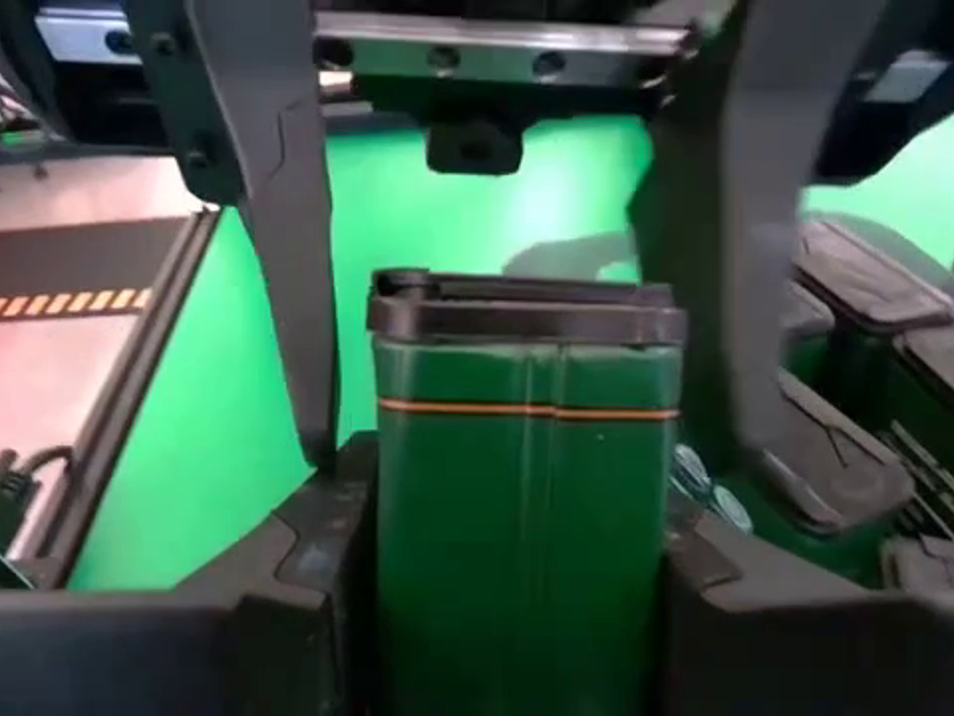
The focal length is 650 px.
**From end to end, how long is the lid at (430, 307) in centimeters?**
about 3.4 cm

